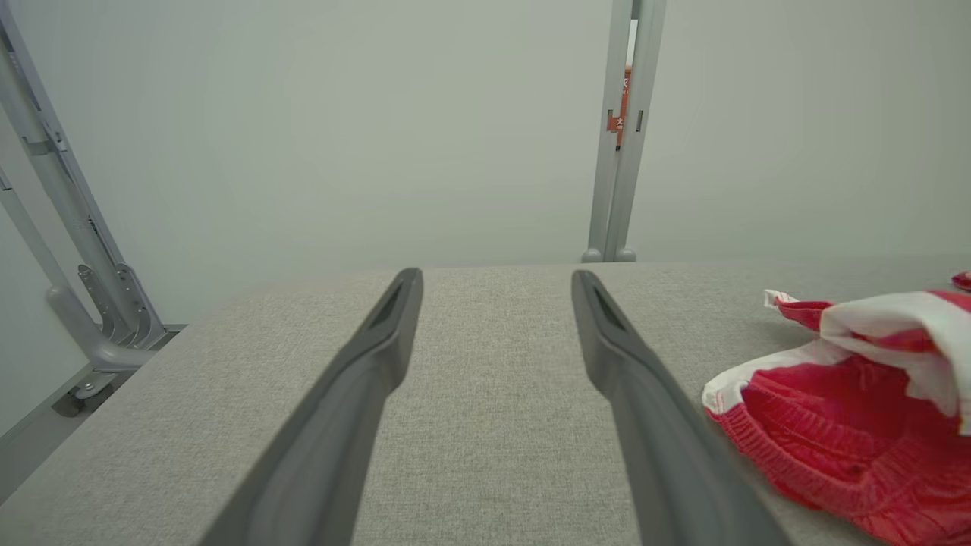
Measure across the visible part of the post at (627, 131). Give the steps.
Real size ~ 7.8 cm
Edge pixels: (601, 128), (645, 133)
Size in the image = sqrt((645 - 601)**2 + (133 - 128)**2) = 44 px
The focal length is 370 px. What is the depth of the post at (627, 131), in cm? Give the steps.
Distance from the camera = focal length * real size / size in the image = 370 * 7.8 / 44 = 65.6 cm
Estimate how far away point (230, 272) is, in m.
0.78
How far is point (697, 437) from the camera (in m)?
0.06
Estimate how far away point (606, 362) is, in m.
0.08
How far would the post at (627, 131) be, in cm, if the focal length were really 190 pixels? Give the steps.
Distance from the camera = focal length * real size / size in the image = 190 * 7.8 / 44 = 33.7 cm
